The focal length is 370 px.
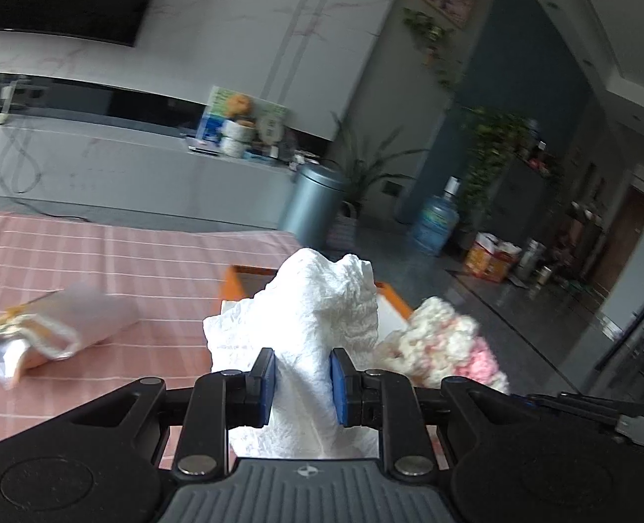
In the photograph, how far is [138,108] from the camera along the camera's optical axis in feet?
4.763

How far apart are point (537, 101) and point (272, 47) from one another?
2500 mm

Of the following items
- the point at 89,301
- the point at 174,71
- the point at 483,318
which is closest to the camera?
the point at 89,301

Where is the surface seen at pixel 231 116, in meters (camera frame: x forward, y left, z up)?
(1.616, 0.425, 0.689)

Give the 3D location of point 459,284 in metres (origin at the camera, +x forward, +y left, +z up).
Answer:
(2.345, -0.920, -0.146)

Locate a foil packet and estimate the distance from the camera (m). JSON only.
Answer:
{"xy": [52, 330], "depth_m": 0.247}

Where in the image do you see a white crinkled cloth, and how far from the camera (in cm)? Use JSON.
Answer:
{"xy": [315, 315], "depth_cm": 14.3}

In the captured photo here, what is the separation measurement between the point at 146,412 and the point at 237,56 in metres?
1.815

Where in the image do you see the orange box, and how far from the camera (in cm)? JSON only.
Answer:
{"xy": [230, 283], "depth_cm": 34.7}

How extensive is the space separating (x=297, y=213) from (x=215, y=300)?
4.099 ft

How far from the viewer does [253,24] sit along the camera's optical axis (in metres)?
1.478

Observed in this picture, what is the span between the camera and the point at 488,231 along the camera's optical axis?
2740 millimetres

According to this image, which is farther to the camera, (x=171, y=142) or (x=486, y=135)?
(x=486, y=135)

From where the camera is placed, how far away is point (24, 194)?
114.0 cm

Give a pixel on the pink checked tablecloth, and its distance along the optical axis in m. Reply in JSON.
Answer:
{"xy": [7, 261], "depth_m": 0.353}

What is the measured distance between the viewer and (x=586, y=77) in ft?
9.504

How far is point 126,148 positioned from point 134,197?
0.742 feet

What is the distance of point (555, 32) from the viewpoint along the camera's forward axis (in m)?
2.363

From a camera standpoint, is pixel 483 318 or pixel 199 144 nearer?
pixel 199 144

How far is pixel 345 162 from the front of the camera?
216.3 centimetres

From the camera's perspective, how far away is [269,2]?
1443mm
